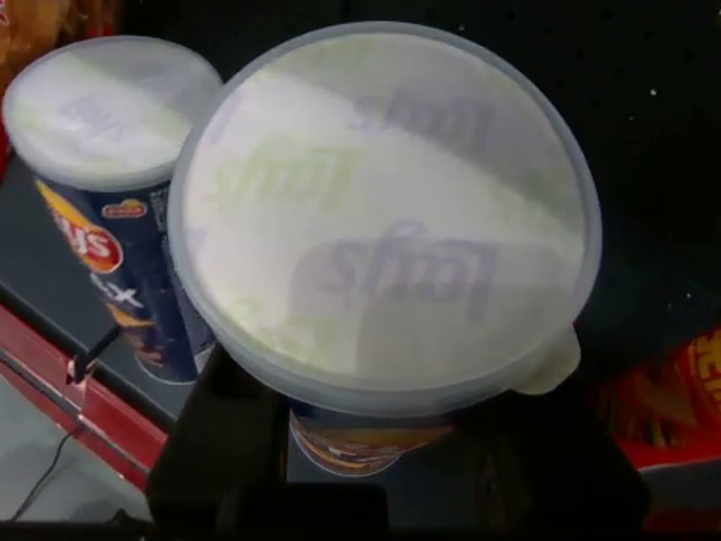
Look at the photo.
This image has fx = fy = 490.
Q1. How much more distant from the viewpoint is pixel (66, 325) than the blue chip can at (382, 211) in inches?
A1. 10.0

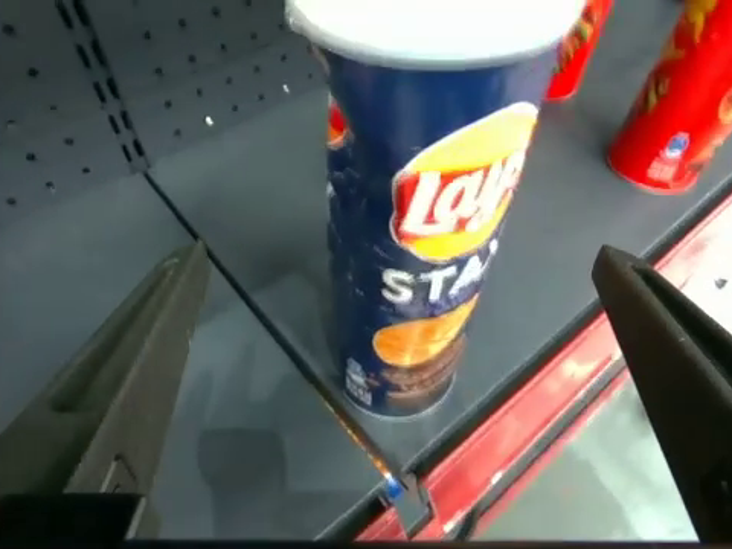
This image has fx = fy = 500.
Q2. How much more distant from the viewpoint is pixel (221, 86) than pixel (673, 67) in inches?
A2. 2.4

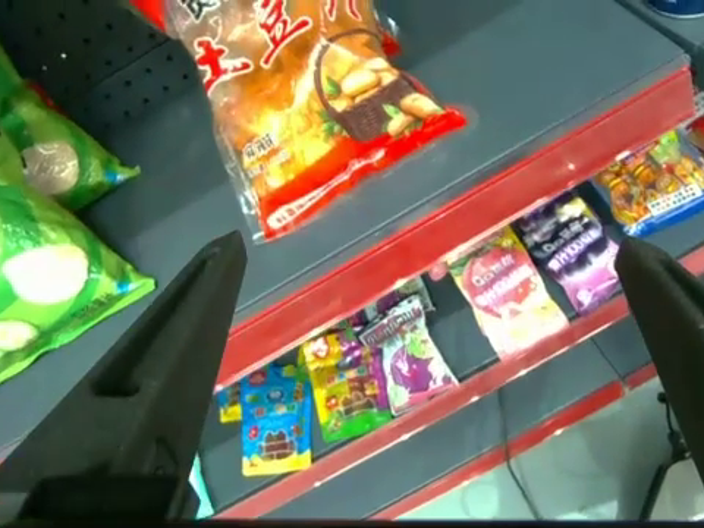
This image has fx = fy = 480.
Q3. How much more distant from the viewpoint is pixel (427, 433) than pixel (66, 242) in inches?
A3. 24.8

